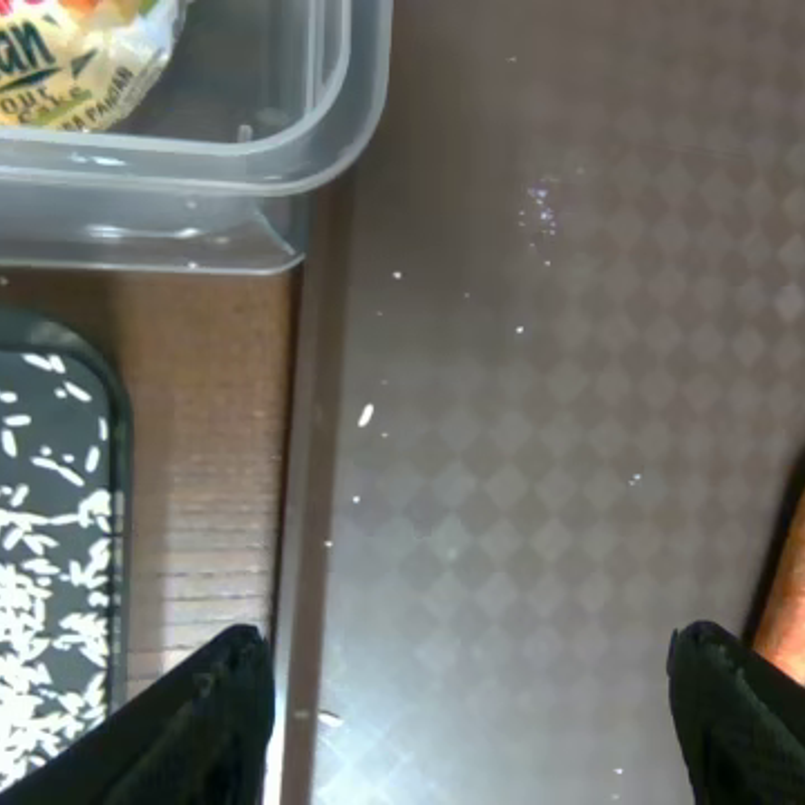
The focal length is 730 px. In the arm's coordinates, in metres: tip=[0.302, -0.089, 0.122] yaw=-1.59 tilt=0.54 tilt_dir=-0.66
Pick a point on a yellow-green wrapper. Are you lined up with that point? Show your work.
Yellow-green wrapper: pixel (16, 63)
Spot straight below the gripper: (316, 503)
Offset right in the picture ≈ -0.074 m
Offset up in the picture ≈ 0.114 m
Picture right, in the arm's axes = (cos(yaw), sin(yaw)) = (cos(-1.59), sin(-1.59)) = (-0.019, -1.000)
Picture up, in the arm's axes = (-sin(yaw), cos(yaw)) = (1.000, -0.019)
Move = offset right × picture right + offset up × picture up = -0.074 × (-0.019, -1.000) + 0.114 × (1.000, -0.019) = (0.115, 0.072) m
Goal = tip + move = (0.302, -0.089) + (0.115, 0.072) = (0.417, -0.017) m
Length of the move = √(0.115² + 0.072²) = 0.136 m
Lined up (within 0.02 m)? 0.136 ≥ 0.02, so no
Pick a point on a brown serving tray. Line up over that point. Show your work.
Brown serving tray: pixel (687, 264)
Spot straight below the gripper: (316, 503)
Offset right in the picture ≈ 0.127 m
Offset up in the picture ≈ 0.077 m
Picture right, in the arm's axes = (cos(yaw), sin(yaw)) = (cos(-1.59), sin(-1.59)) = (-0.019, -1.000)
Picture up, in the arm's axes = (-sin(yaw), cos(yaw)) = (1.000, -0.019)
Move = offset right × picture right + offset up × picture up = 0.127 × (-0.019, -1.000) + 0.077 × (1.000, -0.019) = (0.075, -0.128) m
Goal = tip + move = (0.302, -0.089) + (0.075, -0.128) = (0.377, -0.217) m
Length of the move = √(0.075² + (-0.128)²) = 0.148 m
Already lined up (within 0.02 m)? 0.148 ≥ 0.02, so no
